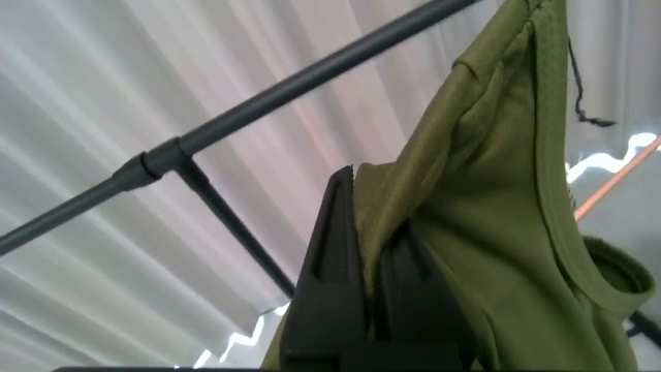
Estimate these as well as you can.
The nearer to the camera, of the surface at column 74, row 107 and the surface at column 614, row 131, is the surface at column 74, row 107.
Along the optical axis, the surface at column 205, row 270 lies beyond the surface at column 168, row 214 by 0.19 meters.
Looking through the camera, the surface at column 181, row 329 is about 1.46 meters away.
